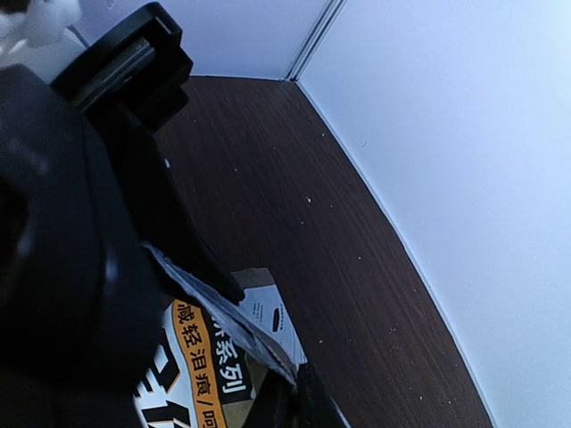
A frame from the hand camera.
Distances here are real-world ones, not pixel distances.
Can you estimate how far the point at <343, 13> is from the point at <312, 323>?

Best guess: 0.695 m.

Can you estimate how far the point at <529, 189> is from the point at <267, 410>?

Best guess: 0.549 m.

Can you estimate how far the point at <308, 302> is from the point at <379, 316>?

Best guess: 0.140 m.

